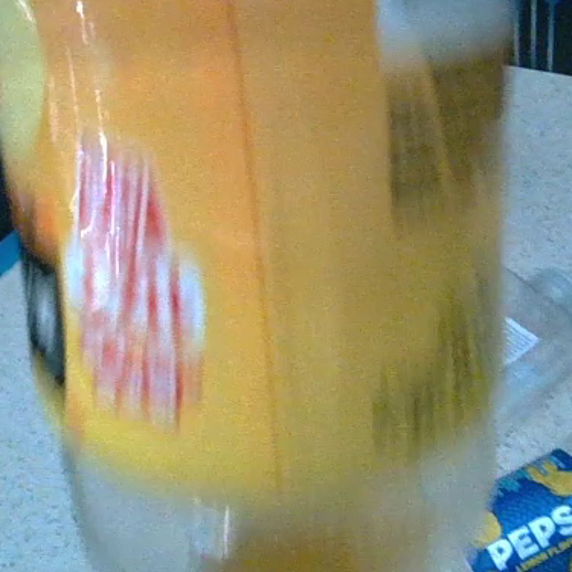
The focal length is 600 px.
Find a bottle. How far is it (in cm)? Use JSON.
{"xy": [543, 305], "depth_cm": 38.7}
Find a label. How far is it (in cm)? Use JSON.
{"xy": [537, 542], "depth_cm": 29.3}
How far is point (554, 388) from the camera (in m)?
0.40
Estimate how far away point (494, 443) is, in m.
0.38
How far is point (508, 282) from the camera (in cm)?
40.8
